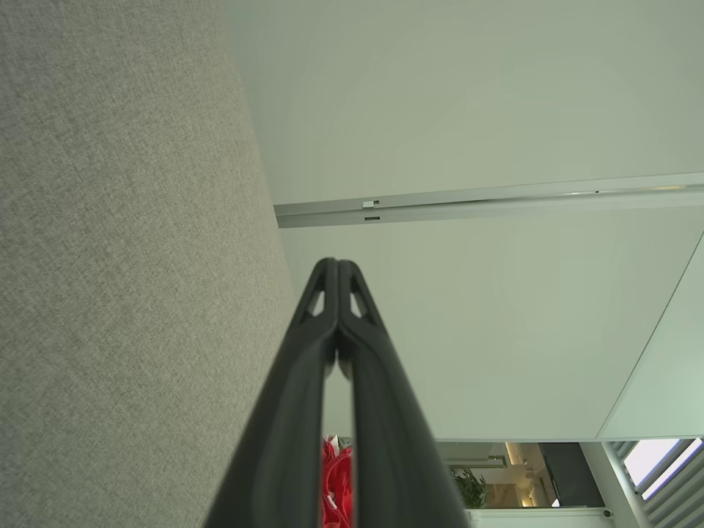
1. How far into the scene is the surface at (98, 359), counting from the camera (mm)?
Somewhere near 149 mm.
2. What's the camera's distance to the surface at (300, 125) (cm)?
64.6 cm from the camera.
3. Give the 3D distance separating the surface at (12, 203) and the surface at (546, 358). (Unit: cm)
Approximately 112.5 cm.
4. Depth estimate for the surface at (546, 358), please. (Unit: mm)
Looks like 995 mm.
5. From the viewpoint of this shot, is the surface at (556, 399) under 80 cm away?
no
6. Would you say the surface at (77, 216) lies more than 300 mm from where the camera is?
no
